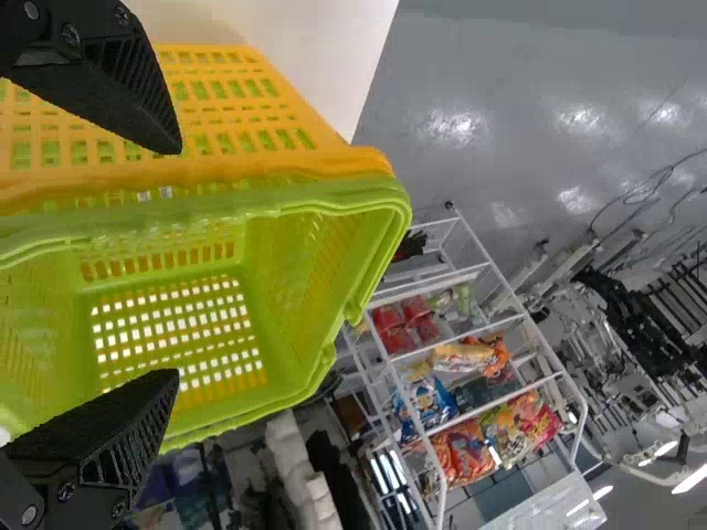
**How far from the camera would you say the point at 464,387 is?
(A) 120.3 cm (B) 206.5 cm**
B

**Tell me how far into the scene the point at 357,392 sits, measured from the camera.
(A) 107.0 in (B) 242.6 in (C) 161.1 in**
C

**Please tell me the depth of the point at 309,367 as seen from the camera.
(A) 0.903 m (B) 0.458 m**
B

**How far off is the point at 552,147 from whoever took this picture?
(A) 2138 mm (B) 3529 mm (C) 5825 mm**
A

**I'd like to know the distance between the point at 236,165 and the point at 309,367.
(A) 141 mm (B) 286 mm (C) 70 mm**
B

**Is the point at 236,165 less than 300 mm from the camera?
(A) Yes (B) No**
A

